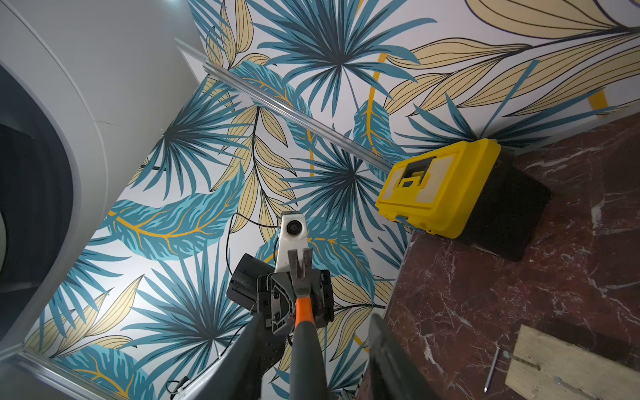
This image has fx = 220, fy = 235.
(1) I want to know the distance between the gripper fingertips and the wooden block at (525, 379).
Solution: 37.3 centimeters
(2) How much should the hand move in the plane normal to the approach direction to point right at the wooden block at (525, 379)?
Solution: right by 27.0 centimeters, down by 23.7 centimeters
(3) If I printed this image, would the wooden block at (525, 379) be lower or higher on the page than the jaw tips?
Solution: lower
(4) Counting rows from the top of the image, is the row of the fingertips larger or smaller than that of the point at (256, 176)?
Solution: larger
